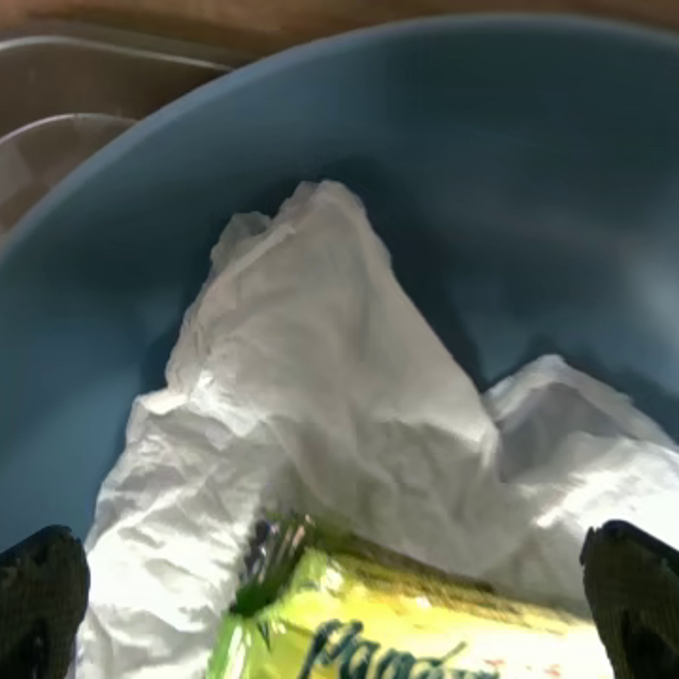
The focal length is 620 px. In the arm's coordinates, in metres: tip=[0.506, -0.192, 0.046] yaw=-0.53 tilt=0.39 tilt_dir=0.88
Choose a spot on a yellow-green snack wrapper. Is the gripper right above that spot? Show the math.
Yellow-green snack wrapper: at (361, 621)
Going straight down, the gripper lands at: (319, 519)
Offset right in the picture ~ 0.007 m
Offset up in the picture ~ -0.018 m
Picture right, in the arm's axes = (cos(yaw), sin(yaw)) = (cos(-0.53), sin(-0.53)) = (0.863, -0.506)
Picture up, in the arm's axes = (-sin(yaw), cos(yaw)) = (0.506, 0.863)
Move = offset right * picture right + offset up * picture up = 0.007 * (0.863, -0.506) + (-0.018) * (0.506, 0.863) = (-0.003, -0.019) m
Goal = tip + move = (0.506, -0.192) + (-0.003, -0.019) = (0.503, -0.211) m
Distance to move = sqrt((-0.003)**2 + (-0.019)**2) = 0.019 m
Lined up (within 0.02 m)? 0.019 < 0.02, so yes
